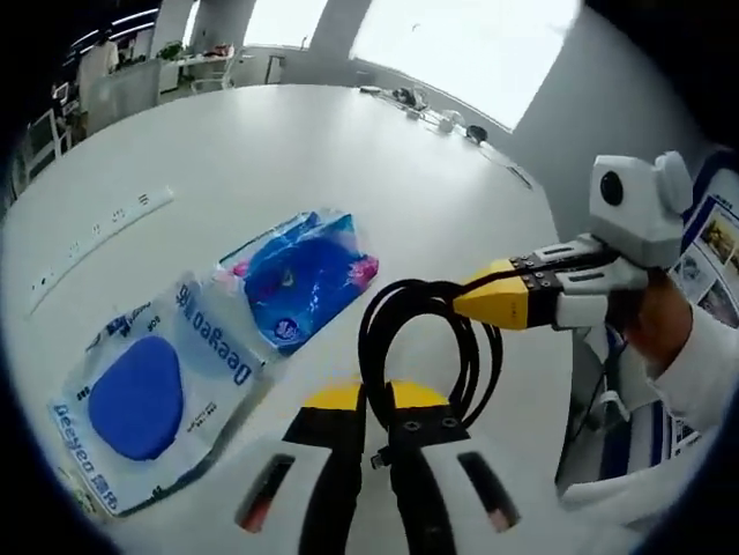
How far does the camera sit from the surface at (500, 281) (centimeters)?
13.3 cm

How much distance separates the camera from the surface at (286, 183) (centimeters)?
29.2 cm

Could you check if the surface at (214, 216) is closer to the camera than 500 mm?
yep

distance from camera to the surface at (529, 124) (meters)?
1.322 m

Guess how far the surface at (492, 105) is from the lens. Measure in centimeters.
143.9 cm

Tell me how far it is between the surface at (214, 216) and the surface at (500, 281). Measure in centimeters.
27.3 cm

